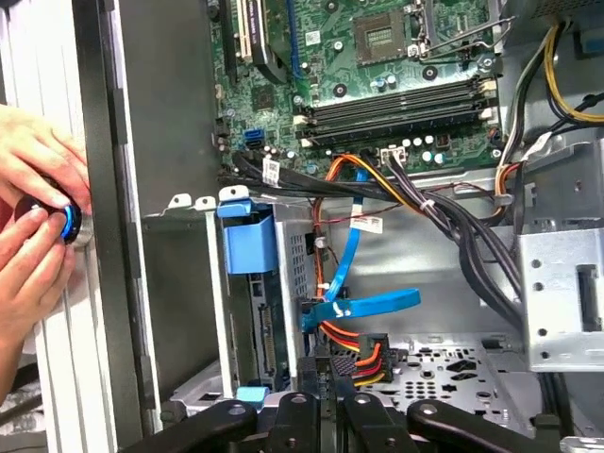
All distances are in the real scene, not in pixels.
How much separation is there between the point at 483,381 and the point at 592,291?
0.12 meters

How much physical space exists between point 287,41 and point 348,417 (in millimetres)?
298

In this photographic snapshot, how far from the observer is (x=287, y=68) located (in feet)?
1.03

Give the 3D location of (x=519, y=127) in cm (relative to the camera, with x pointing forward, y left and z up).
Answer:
(28.6, -17.0, 7.9)

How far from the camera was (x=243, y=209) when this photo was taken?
0.647 ft

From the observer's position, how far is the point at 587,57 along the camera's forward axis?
0.28 m

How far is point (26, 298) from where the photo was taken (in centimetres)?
37.0

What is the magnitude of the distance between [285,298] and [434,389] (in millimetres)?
123

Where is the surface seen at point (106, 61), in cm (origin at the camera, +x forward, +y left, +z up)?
(20.8, 10.9, 9.5)

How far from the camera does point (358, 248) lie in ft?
1.13

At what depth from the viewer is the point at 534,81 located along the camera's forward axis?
0.29 m

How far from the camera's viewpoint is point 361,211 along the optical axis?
284 mm

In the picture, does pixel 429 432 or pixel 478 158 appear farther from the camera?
pixel 478 158

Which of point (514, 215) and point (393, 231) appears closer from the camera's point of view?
point (514, 215)

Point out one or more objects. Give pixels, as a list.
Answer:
- connector [379,346]

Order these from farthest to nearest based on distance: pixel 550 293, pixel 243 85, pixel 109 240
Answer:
pixel 243 85
pixel 109 240
pixel 550 293

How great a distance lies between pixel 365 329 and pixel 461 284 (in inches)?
3.70

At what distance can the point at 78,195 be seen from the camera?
1.312 ft
